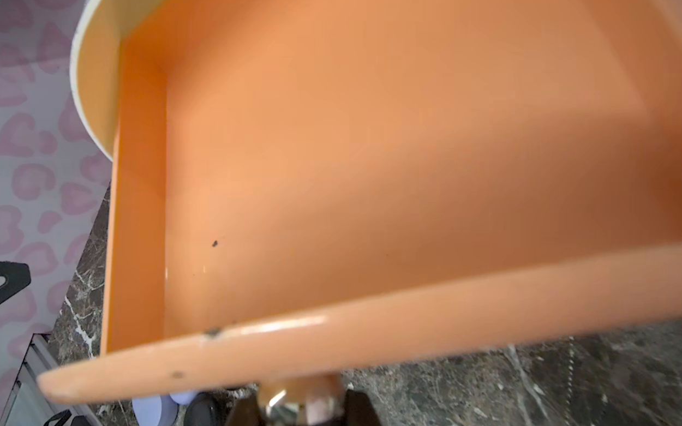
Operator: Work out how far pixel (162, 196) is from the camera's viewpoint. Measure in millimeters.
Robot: Close to 169mm.
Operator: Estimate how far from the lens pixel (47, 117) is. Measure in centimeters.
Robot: Somewhere near 52.6cm.
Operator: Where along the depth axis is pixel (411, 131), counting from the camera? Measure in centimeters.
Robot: It's roughly 11.9cm from the lens.
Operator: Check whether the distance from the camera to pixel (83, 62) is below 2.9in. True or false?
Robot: false
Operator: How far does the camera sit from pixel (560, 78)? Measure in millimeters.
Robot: 102mm from the camera.
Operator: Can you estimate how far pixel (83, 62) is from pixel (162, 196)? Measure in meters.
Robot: roughly 0.065m
